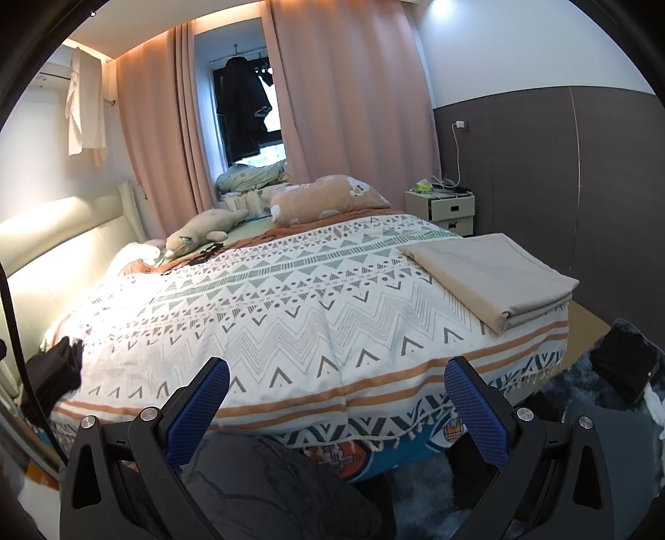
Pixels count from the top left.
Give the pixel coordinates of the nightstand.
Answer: (441,208)
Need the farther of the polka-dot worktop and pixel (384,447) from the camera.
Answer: I don't see the polka-dot worktop anywhere in the frame.
